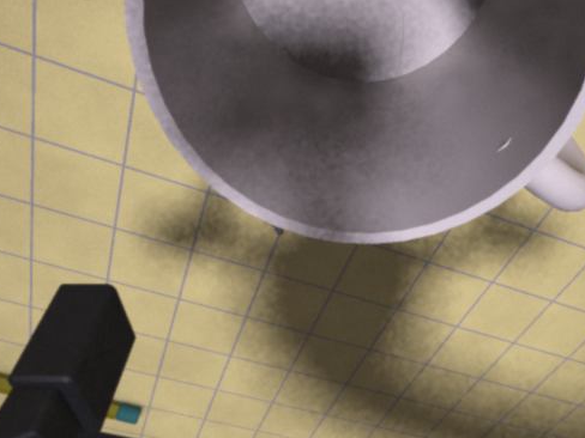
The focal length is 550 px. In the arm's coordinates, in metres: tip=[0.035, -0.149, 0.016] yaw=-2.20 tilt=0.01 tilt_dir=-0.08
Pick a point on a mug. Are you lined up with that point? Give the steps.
Mug: at (375, 93)
Where the gripper would land: (384, 50)
Offset right in the image ≈ -0.004 m
Offset up in the image ≈ -0.010 m
Image right, in the arm's axes = (cos(yaw), sin(yaw)) = (cos(-2.20), sin(-2.20)) = (-0.589, -0.808)
Image up, in the arm's axes = (-sin(yaw), cos(yaw)) = (0.808, -0.589)
Move = offset right × image right + offset up × image up = -0.004 × (-0.589, -0.808) + (-0.010) × (0.808, -0.589) = (-0.006, 0.009) m
New position = tip + move = (0.035, -0.149) + (-0.006, 0.009) = (0.029, -0.140) m
Length of the move = √((-0.006)² + 0.009²) = 0.011 m
Lined up (within 0.02 m)? 0.011 < 0.02, so yes
